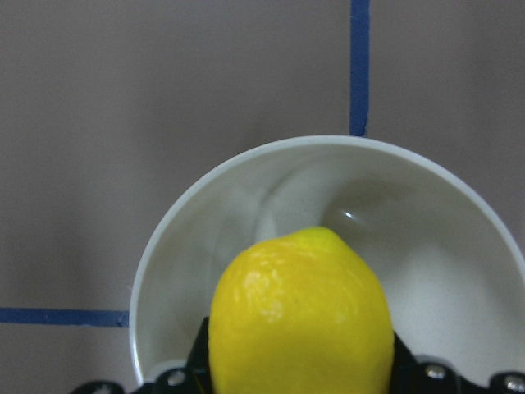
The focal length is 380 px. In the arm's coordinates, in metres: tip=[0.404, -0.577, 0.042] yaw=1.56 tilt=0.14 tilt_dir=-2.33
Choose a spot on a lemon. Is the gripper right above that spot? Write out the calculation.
Lemon: pixel (301, 324)
Spot straight below the gripper: (292, 334)
Gap right in the picture ~ 0.005 m
Gap up in the picture ~ 0.014 m
Picture right, in the arm's axes = (cos(yaw), sin(yaw)) = (cos(1.56), sin(1.56)) = (0.011, 1.000)
Picture up, in the arm's axes = (-sin(yaw), cos(yaw)) = (-1.000, 0.011)
Move = gap right * picture right + gap up * picture up = 0.005 * (0.011, 1.000) + 0.014 * (-1.000, 0.011) = (-0.014, 0.005) m
Target = tip + move = (0.404, -0.577) + (-0.014, 0.005) = (0.390, -0.572) m
Length of the move = sqrt((-0.014)**2 + 0.005**2) = 0.015 m
Lined up (within 0.02 m)? 0.015 < 0.02, so yes
